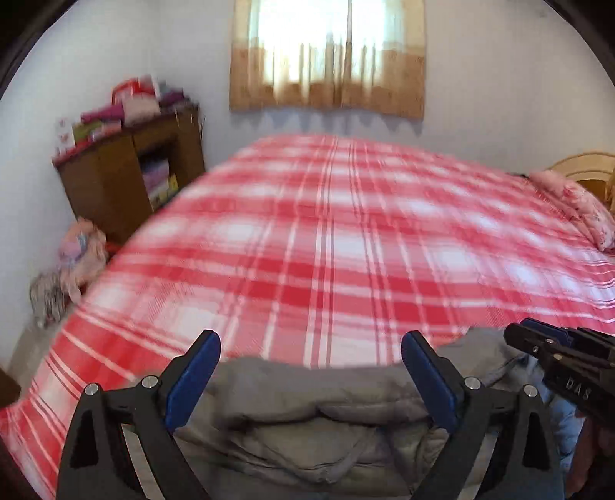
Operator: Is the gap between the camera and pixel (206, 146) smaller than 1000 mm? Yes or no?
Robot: No.
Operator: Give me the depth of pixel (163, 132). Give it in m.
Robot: Roughly 1.240 m.
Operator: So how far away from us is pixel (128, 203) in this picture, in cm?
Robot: 109.7 cm or so.
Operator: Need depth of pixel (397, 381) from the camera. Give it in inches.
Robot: Around 6.0 in.
